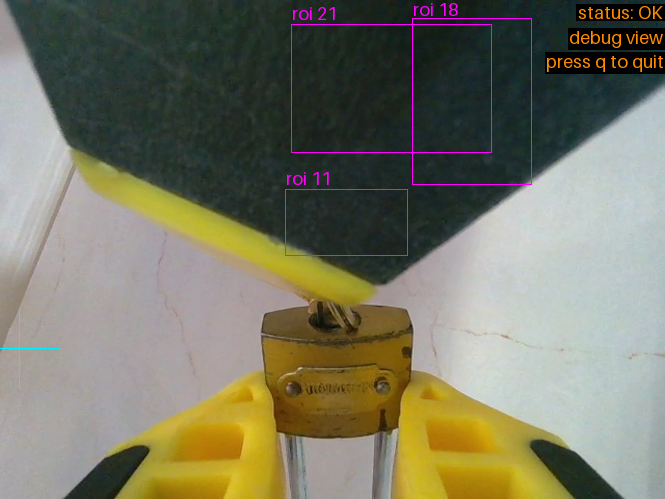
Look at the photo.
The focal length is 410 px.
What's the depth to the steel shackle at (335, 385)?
Roughly 8.1 centimetres.

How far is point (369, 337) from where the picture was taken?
Roughly 8.0 centimetres.

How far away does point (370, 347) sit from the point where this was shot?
Roughly 8.0 centimetres.

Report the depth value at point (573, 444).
Roughly 16.4 centimetres.

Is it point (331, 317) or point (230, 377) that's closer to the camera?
Point (331, 317).

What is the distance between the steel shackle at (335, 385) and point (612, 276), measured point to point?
Roughly 15.2 centimetres.

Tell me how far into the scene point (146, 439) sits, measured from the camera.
Roughly 6.6 centimetres.

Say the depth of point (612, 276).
Roughly 17.3 centimetres.

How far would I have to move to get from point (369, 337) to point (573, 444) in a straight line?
Roughly 13.7 centimetres.

